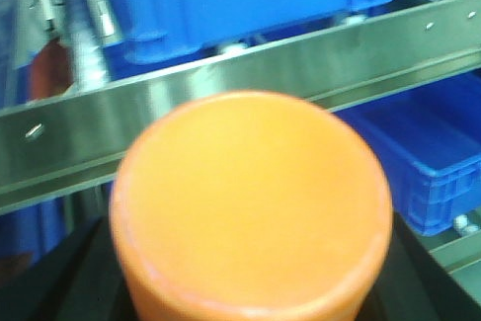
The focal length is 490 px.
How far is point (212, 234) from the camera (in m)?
0.079
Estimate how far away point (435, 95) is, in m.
1.159
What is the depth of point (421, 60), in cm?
54.5
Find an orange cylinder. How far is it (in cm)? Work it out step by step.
Location: (250, 207)
Endpoints: (111, 227), (391, 227)
Apparent size = 391 − 111 = 280 px
Physical size ≈ 4.6 cm
Distance = focal length × physical size / apparent size = 490 × 4.6 / 280 = 8.1 cm
